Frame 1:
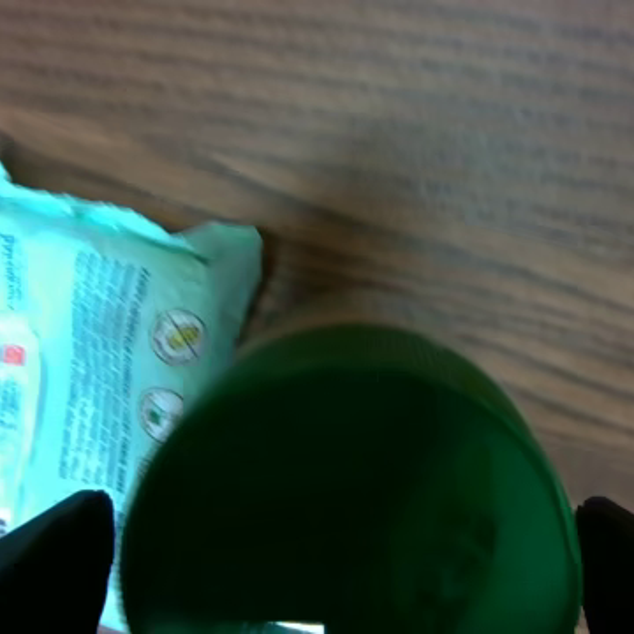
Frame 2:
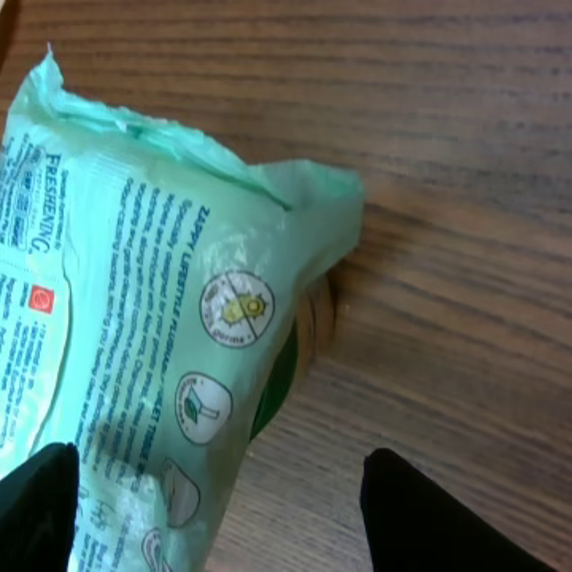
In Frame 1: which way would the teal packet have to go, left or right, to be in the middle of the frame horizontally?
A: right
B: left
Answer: A
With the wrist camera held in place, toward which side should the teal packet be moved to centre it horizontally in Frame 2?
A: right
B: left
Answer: A
